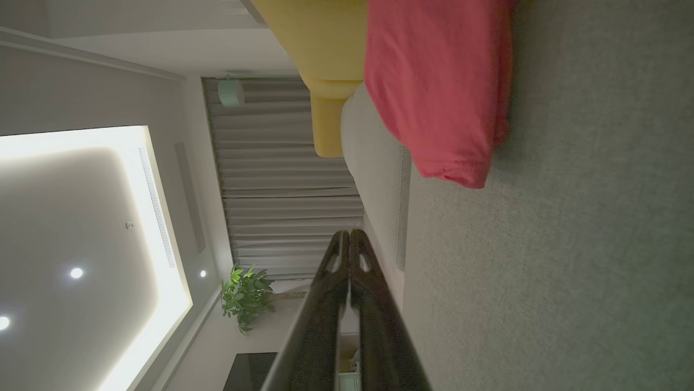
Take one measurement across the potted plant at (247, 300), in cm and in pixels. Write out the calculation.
Physical span ~ 70.7 cm
Opposite edges: (246, 272), (249, 330)
Span in pixels = sqrt((249 - 246)**2 + (330 - 272)**2) = 58 px
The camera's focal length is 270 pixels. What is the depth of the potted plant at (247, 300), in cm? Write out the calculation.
Depth = focal length * physical span / span in pixels = 270 * 70.7 / 58 = 329.1 cm
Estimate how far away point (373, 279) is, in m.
0.079
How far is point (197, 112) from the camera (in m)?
3.287
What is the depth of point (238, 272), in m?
3.557
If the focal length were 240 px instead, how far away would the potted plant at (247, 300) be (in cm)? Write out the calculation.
Depth = focal length * physical span / span in pixels = 240 * 70.7 / 58 = 292.6 cm
